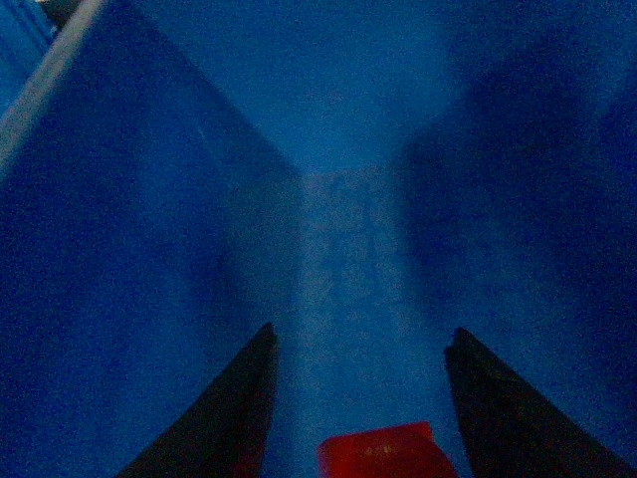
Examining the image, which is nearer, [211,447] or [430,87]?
[211,447]

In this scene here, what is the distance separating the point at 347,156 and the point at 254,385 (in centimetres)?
26.9

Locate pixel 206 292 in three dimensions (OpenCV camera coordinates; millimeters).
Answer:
(-82, 32, 276)

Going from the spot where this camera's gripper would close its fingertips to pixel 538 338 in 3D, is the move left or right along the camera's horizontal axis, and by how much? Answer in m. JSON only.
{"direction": "right", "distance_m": 0.121}

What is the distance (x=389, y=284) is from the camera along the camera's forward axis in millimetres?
273

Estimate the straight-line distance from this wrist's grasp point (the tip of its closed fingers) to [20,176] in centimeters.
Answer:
14.1

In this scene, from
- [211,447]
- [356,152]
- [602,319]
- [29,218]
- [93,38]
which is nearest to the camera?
[211,447]

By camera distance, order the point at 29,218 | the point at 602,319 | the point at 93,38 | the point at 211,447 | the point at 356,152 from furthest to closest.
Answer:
the point at 356,152
the point at 602,319
the point at 93,38
the point at 29,218
the point at 211,447

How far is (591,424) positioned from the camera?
211mm

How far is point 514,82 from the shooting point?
277 mm

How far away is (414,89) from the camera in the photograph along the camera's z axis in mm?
278

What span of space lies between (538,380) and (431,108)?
7.69 inches

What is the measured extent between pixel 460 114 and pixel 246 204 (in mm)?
181

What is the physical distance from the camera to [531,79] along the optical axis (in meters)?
0.275

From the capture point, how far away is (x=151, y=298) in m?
0.221

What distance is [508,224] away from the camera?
0.286 meters

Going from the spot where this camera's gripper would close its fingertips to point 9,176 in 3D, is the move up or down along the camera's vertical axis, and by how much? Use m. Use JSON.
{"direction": "up", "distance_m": 0.048}

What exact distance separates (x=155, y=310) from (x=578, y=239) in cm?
27.6

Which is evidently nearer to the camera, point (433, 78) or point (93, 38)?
point (93, 38)

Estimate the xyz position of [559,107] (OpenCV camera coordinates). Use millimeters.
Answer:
(174, -104, 294)

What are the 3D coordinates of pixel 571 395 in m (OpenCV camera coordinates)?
(0.138, 0.084, 0.221)

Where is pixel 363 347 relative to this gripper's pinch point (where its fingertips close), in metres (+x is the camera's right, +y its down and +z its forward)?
(0.015, 0.041, 0.151)

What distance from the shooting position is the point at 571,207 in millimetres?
285

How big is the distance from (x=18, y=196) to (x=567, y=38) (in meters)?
0.310

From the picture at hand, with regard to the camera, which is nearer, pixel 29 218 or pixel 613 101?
pixel 29 218

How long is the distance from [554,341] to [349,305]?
0.416ft

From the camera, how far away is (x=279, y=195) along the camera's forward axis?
32.9 centimetres
